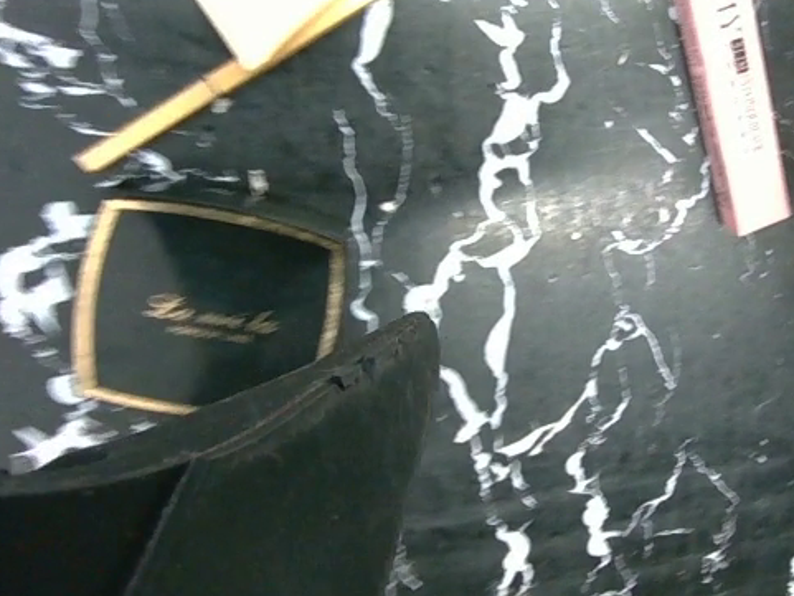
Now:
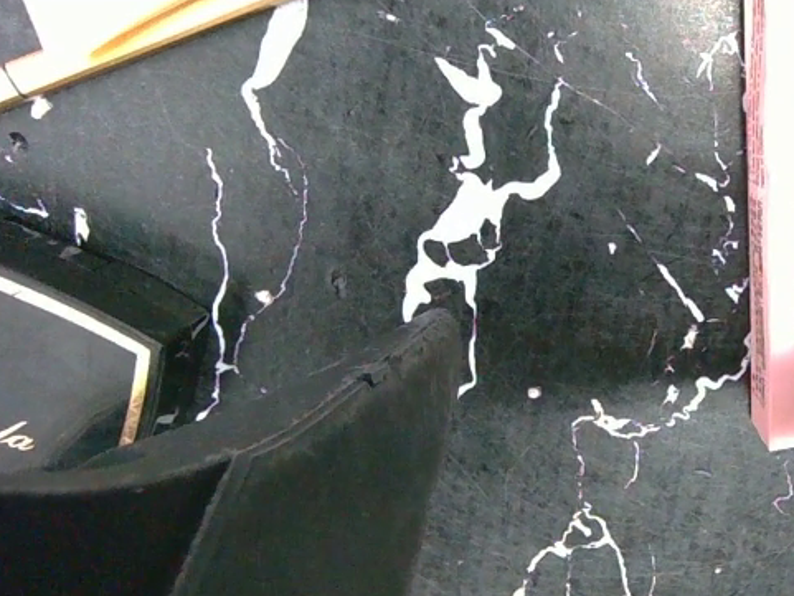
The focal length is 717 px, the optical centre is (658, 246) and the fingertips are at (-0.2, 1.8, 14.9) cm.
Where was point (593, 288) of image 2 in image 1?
[601, 154]
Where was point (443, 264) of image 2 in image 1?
[503, 158]
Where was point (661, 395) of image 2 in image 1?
[657, 218]
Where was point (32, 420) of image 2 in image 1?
[273, 309]
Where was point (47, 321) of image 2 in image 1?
[268, 240]
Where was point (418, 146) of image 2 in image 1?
[474, 81]
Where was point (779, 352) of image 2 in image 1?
[733, 170]
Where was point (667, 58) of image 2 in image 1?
out of view
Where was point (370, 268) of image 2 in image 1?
[456, 171]
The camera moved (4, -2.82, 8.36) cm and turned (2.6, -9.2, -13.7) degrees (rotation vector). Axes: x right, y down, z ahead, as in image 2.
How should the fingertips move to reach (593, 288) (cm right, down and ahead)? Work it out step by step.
In image 1: (601, 154)
Lens distortion: small
Corrected for the turn = (601, 154) rotated by (-2.6, 9.2, 13.7) degrees = (735, 189)
Parallax in x = 735 − 593 = 142 px
Pixels from centre = 735 − 658 = 77 px
Depth = (focal length × move right − pixels from centre × move ahead) ÷ parallax = (717 × 4 − 77 × 8.36) ÷ 142 = (2868 − 643.72) ÷ 142 = 2224.28 ÷ 142 = 15.7 cm
Right of the camera = (x − centre x) × depth ÷ focal length = (593 − 658) × 15.7 ÷ 717 = -1.4 cm
Down from the camera = (y − centre y) × depth ÷ focal length = (288 − 246) × 15.7 ÷ 717 = 0.9 cm
Offset = (right, down, depth) − fingertips = (-1.4, 0.9, 15.7) − (-0.2, 1.8, 14.9) = (-1.2, -0.9, 0.8) cm
Would the fingertips close on that exact spot? maybe
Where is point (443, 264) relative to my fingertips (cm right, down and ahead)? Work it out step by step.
In image 1: (503, 158)
Lens distortion: small
Corrected for the turn = (503, 158) rotated by (-2.6, 9.2, 13.7) degrees = (641, 172)
Parallax in x = 641 − 443 = 198 px
Pixels from centre = 641 − 658 = -17 px
Depth = (focal length × move right − pixels from centre × move ahead) ÷ parallax = (717 × 4 − (-17) × 8.36) ÷ 198 = (2868 − (-142.12)) ÷ 198 = 3010.12 ÷ 198 = 15.2 cm
Right of the camera = (x − centre x) × depth ÷ focal length = (443 − 658) × 15.2 ÷ 717 = -4.6 cm
Down from the camera = (y − centre y) × depth ÷ focal length = (264 − 246) × 15.2 ÷ 717 = 0.4 cm
Offset = (right, down, depth) − fingertips = (-4.6, 0.4, 15.2) − (-0.2, 1.8, 14.9) = (-4.4, -1.4, 0.3) cm
Would the fingertips close on that exact spot? maybe
